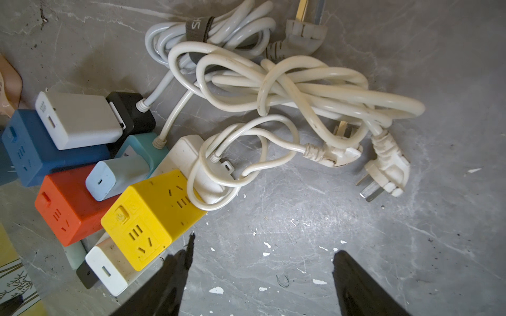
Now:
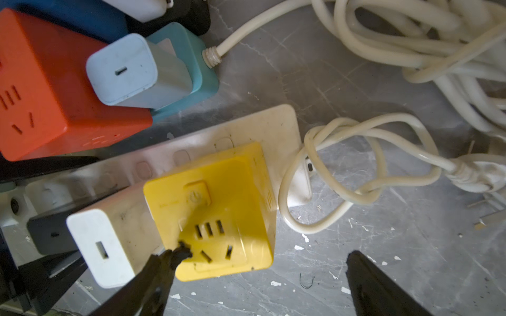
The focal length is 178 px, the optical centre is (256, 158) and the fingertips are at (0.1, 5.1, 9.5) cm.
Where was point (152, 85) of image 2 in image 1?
[114, 183]
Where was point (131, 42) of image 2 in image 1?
[100, 165]
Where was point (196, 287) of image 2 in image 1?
[211, 306]
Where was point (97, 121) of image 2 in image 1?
[96, 211]
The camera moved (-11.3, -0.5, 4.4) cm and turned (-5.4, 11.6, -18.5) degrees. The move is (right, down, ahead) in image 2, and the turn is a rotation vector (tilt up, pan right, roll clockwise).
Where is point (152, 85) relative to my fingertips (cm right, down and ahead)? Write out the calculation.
Match in image 1: (114, 183)
Lens distortion: small
Corrected for the turn = (114, 183) rotated by (5.4, -11.6, 18.5) degrees = (44, 107)
Disparity in x = 44 - 152 = -108 px
Pixels from centre = 44 - 256 = -212 px
Depth = (focal length * move right - pixels from centre * move ahead) / disparity = (178 * (-11.3) - (-212) * 4.4) / (-108) = (-2011.4 - (-932.8)) / (-108) = -1078.6 / (-108) = 10.0 cm
Right of the camera: about -5.9 cm
Down from the camera: about -3.9 cm
From the fingertips = (right, down, depth) - fingertips = (-5.9, -3.9, 10.0) - (0.1, 5.1, 9.5) = (-6.0, -9.0, 0.5) cm
Between the fingers? no
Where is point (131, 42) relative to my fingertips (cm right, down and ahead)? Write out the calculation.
Match in image 1: (100, 165)
Lens distortion: small
Corrected for the turn = (100, 165) rotated by (5.4, -11.6, 18.5) degrees = (29, 78)
Disparity in x = 29 - 131 = -102 px
Pixels from centre = 29 - 256 = -227 px
Depth = (focal length * move right - pixels from centre * move ahead) / disparity = (178 * (-11.3) - (-227) * 4.4) / (-102) = (-2011.4 - (-998.8)) / (-102) = -1012.6 / (-102) = 9.9 cm
Right of the camera: about -7.0 cm
Down from the camera: about -6.1 cm
From the fingertips = (right, down, depth) - fingertips = (-7.0, -6.1, 9.9) - (0.1, 5.1, 9.5) = (-7.1, -11.2, 0.4) cm
Between the fingers? no
